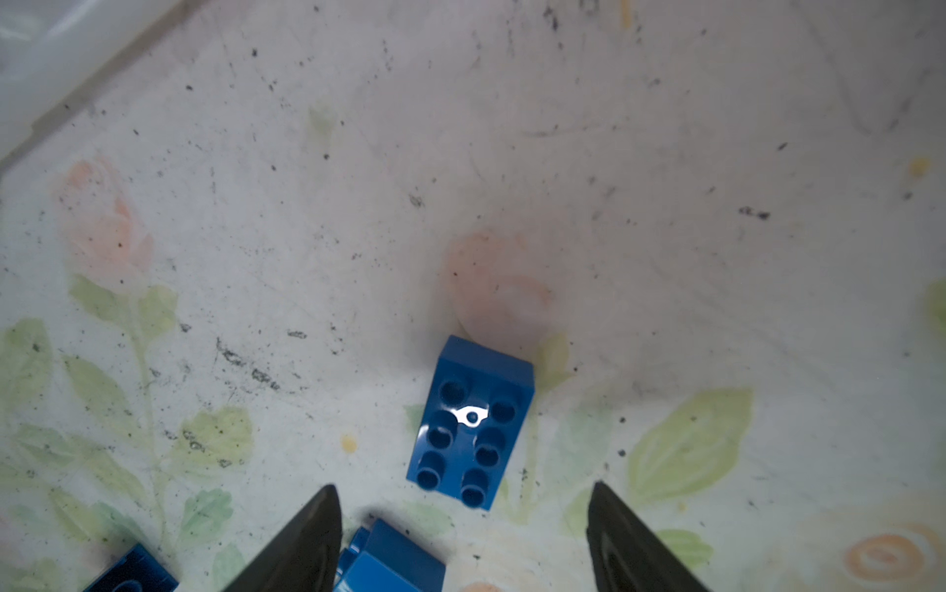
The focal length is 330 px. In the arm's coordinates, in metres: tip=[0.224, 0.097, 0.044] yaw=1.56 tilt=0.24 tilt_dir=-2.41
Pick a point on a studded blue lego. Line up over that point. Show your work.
Studded blue lego: at (471, 423)
Spot straight below the gripper: (474, 460)
Error right in the picture ≈ -0.001 m
Error up in the picture ≈ 0.013 m
Picture right, in the arm's axes = (cos(yaw), sin(yaw)) = (cos(1.56), sin(1.56)) = (0.011, 1.000)
Picture up, in the arm's axes = (-sin(yaw), cos(yaw)) = (-1.000, 0.011)
Move = error right * picture right + error up * picture up = -0.001 * (0.011, 1.000) + 0.013 * (-1.000, 0.011) = (-0.013, -0.001) m
Goal = tip + move = (0.224, 0.097) + (-0.013, -0.001) = (0.211, 0.096) m
Length of the move = sqrt((-0.013)^2 + (-0.001)^2) = 0.013 m
Lined up before the move (within 0.02 m)? 0.013 < 0.02, so yes
